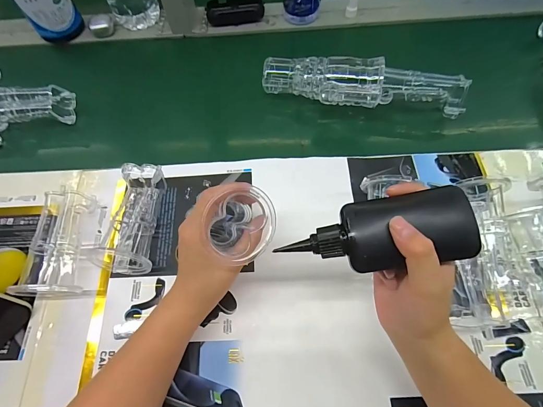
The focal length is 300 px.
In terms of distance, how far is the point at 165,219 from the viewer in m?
0.401

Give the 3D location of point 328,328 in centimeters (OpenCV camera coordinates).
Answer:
(6.3, 13.9, 33.1)

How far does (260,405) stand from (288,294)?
0.118 metres

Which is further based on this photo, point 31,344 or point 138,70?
point 138,70

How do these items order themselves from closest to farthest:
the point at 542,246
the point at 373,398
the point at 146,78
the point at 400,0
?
1. the point at 373,398
2. the point at 542,246
3. the point at 400,0
4. the point at 146,78

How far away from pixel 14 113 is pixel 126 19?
0.959ft

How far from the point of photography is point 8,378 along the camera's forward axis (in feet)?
1.063

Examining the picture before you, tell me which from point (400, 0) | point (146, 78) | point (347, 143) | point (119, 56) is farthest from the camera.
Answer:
point (146, 78)

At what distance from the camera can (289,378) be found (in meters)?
0.321

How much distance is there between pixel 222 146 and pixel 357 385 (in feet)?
2.560

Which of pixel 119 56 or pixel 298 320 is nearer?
pixel 298 320

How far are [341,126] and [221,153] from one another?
0.525 m

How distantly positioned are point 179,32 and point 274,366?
58.1 centimetres

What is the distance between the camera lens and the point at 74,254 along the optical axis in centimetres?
35.0

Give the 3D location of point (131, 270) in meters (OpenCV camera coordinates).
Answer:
(-0.176, 0.084, 0.366)

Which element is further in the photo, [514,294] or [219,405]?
[514,294]

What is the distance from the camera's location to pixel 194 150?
0.925m

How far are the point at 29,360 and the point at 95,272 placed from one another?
11.4 cm

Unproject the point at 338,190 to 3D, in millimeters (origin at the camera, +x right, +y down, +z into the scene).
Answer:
(94, -19, 426)

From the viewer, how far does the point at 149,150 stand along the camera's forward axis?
0.874 metres

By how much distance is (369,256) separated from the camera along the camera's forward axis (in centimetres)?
22.7

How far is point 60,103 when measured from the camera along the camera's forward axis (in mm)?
473

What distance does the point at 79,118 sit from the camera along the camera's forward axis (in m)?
0.667
